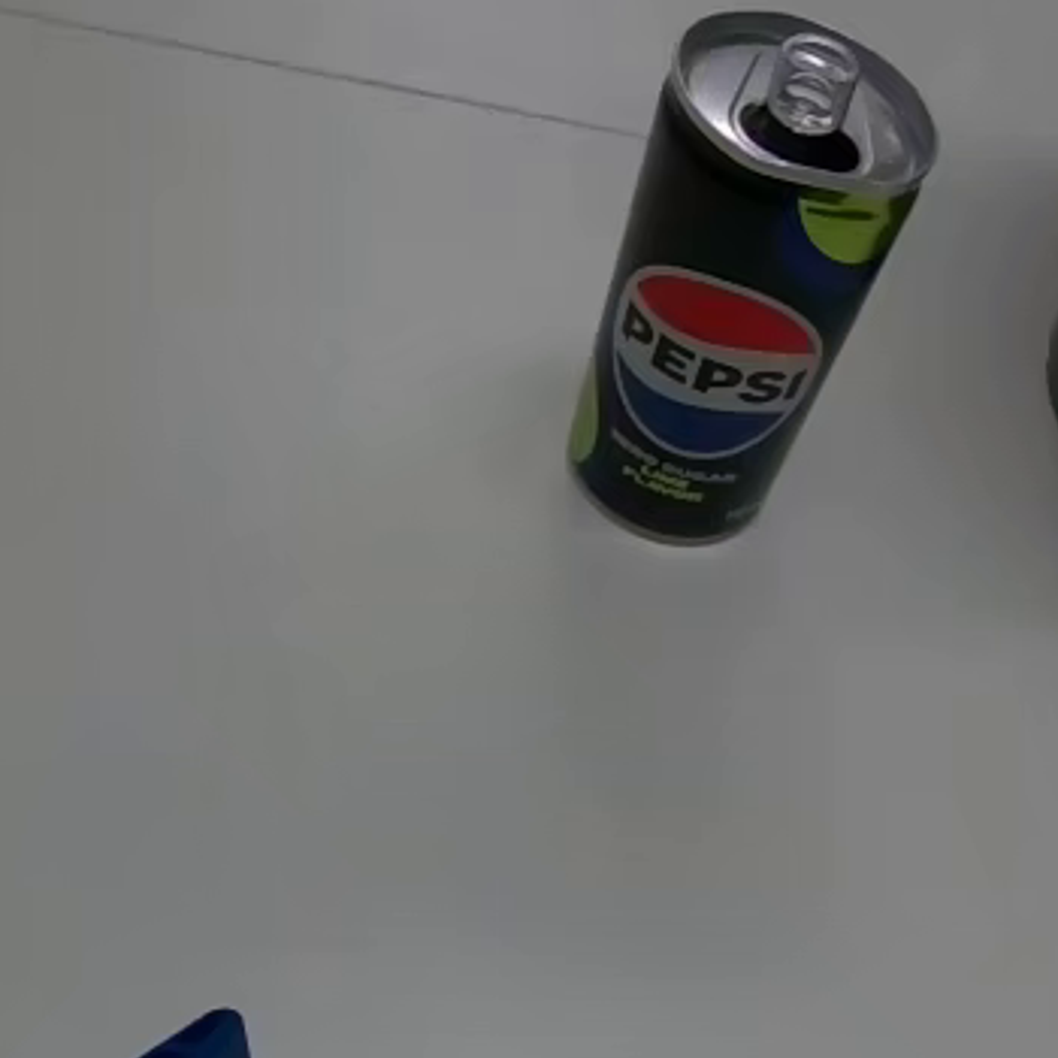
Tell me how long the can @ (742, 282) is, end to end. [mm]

Approximately 116 mm.

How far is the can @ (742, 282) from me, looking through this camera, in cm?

Approximately 22.7 cm.

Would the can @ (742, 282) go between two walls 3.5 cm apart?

No.

